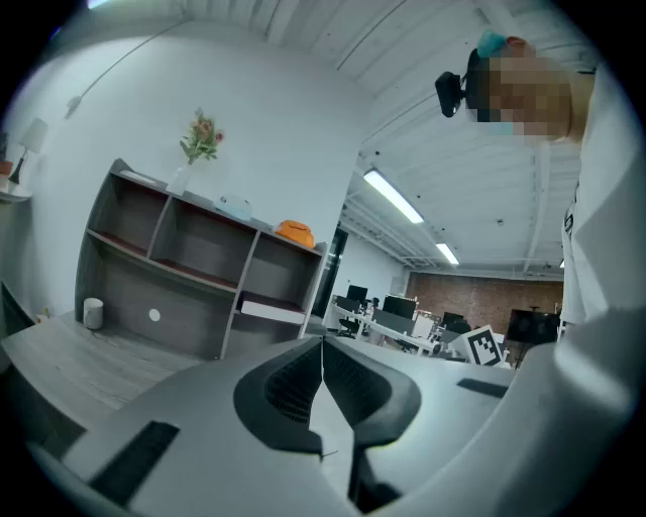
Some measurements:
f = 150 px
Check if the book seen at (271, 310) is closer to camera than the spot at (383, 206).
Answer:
Yes.
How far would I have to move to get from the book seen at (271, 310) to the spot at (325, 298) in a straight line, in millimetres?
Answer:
3337 millimetres.
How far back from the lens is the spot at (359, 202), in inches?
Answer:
109 inches.
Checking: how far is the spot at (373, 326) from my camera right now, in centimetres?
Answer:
230 centimetres.
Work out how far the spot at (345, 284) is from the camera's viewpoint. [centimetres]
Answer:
376 centimetres.
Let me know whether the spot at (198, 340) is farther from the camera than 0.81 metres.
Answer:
No.
